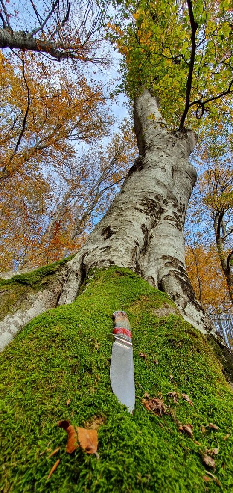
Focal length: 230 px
gripper opening for the knife ... 1.7 in.
object width the dead leaf on moss located at (x=80, y=437) ... 1.6 in.
